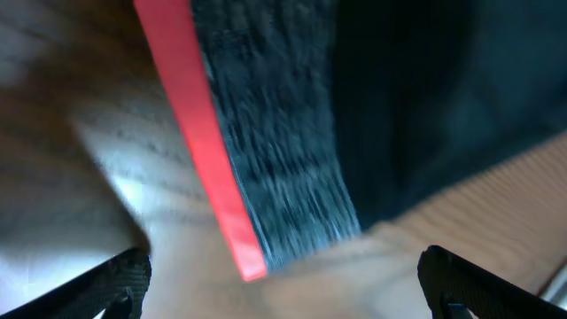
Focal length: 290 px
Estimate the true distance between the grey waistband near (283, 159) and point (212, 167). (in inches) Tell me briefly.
Measured in 3D, the distance from the grey waistband near (283, 159) to point (212, 167) is 1.0 in.
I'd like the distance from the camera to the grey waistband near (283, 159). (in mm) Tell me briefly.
The camera is separated from the grey waistband near (283, 159) by 102 mm.
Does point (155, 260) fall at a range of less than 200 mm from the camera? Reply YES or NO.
YES.
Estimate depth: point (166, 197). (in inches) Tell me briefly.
In camera coordinates, point (166, 197) has a depth of 3.5 in.
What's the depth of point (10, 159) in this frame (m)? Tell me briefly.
Point (10, 159) has a depth from the camera of 0.067 m.
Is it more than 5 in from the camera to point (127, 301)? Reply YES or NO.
NO.
